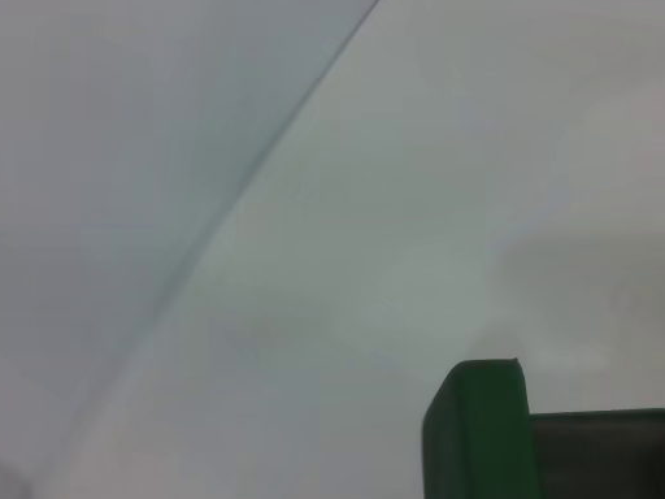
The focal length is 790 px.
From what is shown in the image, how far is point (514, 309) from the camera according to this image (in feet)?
1.38

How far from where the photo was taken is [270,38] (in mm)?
482

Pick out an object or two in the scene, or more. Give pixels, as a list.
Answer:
- case [482, 473]

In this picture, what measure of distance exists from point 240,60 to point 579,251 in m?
0.22

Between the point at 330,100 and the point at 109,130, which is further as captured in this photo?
the point at 330,100

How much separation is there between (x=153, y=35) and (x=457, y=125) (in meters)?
0.20

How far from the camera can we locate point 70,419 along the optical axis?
43.5 cm

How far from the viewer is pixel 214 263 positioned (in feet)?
1.56

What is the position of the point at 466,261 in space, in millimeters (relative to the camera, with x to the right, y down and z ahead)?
(75, 7, 444)

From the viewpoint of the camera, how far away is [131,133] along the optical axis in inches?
16.20

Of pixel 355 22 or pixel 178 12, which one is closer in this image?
pixel 178 12

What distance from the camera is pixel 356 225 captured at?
1.587 feet

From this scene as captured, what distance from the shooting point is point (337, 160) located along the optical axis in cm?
51.7

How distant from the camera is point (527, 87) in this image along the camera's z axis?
19.92 inches

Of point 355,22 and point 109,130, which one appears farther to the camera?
point 355,22

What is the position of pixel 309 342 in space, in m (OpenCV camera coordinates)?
(-0.013, 0.052, 0.438)

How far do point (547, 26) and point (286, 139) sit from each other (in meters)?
0.18

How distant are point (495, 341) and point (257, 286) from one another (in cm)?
14.3
